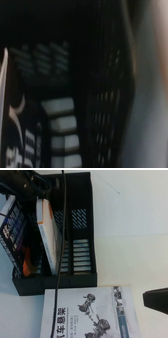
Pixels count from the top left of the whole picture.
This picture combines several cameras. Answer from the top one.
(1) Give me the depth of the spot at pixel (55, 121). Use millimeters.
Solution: 395 millimeters
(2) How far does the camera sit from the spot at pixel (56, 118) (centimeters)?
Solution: 40 centimeters
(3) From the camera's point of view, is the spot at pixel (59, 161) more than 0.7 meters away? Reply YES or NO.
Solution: NO
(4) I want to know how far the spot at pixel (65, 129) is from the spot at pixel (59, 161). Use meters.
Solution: 0.04 meters
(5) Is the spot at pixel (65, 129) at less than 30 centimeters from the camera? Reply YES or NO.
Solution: NO
